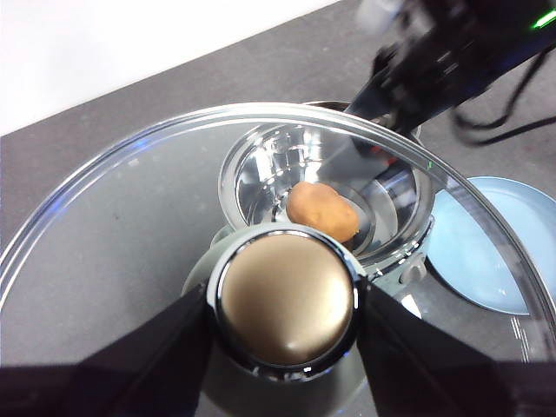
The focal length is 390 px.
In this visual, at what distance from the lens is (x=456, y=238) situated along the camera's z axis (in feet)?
1.740

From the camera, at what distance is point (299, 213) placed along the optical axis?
47.3 cm

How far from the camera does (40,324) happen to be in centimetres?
50.9

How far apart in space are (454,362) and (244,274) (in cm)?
5.5

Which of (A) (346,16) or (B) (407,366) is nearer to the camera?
(B) (407,366)

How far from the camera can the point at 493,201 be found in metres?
0.561

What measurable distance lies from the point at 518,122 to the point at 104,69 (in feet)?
2.384

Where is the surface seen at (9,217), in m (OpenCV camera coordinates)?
(-0.426, 0.013, 0.613)

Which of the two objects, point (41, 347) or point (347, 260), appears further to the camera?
point (41, 347)

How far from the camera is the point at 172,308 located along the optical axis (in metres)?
0.105

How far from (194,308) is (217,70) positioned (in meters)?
0.748

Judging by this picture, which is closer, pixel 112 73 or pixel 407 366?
pixel 407 366

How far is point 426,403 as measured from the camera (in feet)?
0.255

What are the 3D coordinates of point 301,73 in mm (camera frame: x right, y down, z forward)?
(32, -260, 758)

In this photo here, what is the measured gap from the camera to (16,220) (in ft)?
1.996

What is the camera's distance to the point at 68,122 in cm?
72.9

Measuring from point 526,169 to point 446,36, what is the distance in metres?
0.405
